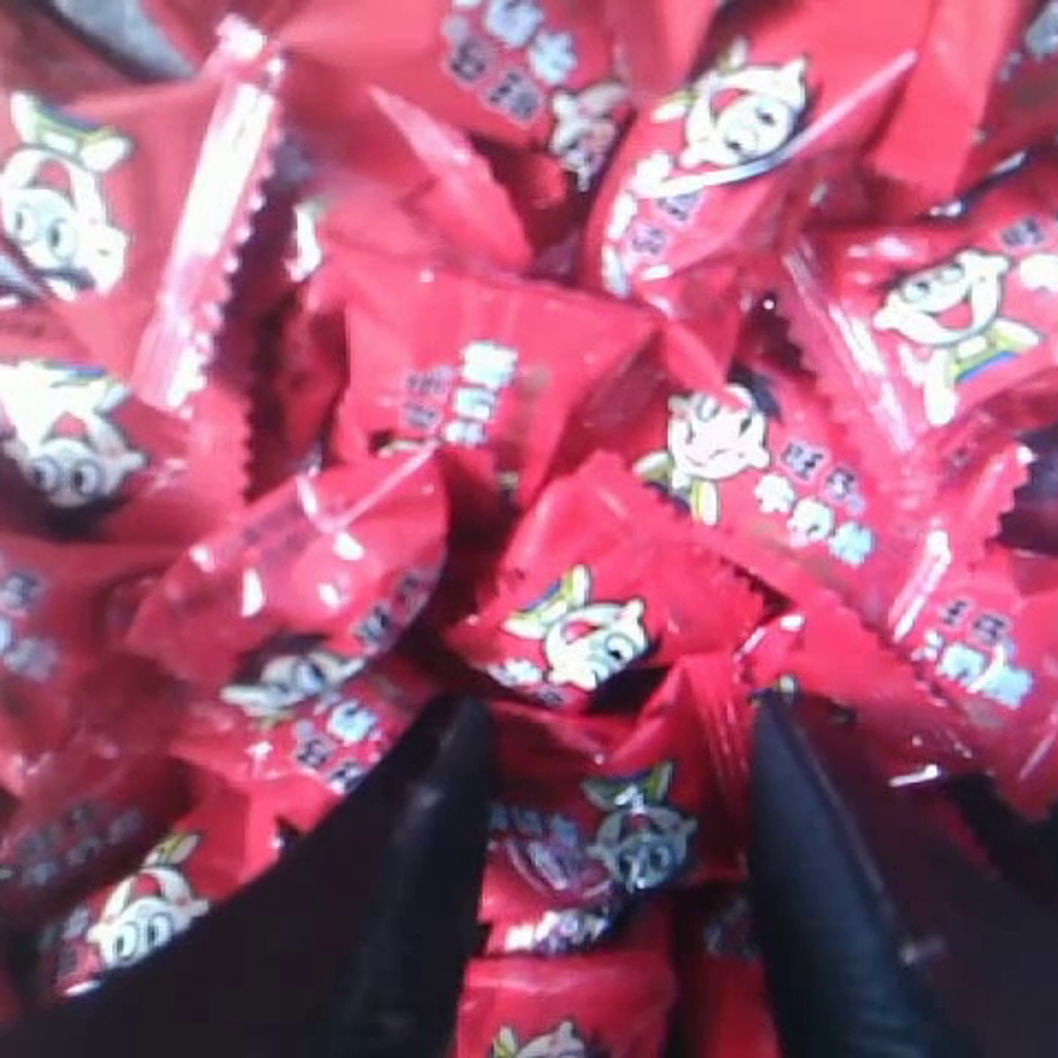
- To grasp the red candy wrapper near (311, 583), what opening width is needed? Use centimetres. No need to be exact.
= 2
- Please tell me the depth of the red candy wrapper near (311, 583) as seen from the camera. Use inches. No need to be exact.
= 4
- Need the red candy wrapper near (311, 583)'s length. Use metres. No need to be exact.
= 0.03
